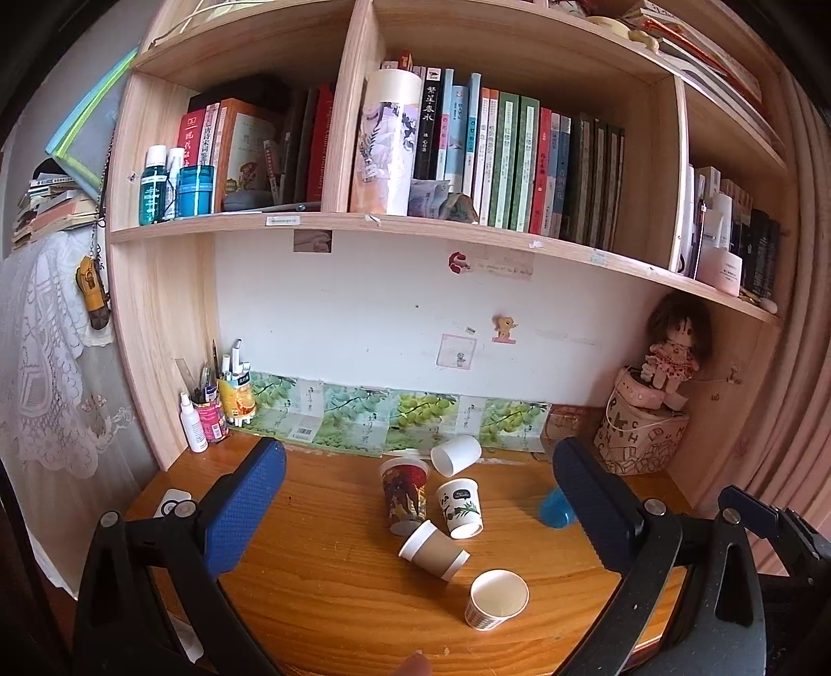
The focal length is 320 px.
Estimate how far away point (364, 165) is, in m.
0.286
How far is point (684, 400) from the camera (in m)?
0.534
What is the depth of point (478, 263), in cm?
58.3
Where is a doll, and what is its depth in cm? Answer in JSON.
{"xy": [672, 360], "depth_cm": 52.5}
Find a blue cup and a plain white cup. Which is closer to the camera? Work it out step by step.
Blue cup: at (555, 507), depth ≈ 45.8 cm
Plain white cup: at (456, 455), depth ≈ 57.6 cm
Depths: 45.8 < 57.6
Closer: blue cup
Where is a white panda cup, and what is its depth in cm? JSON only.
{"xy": [459, 507], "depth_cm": 45.0}
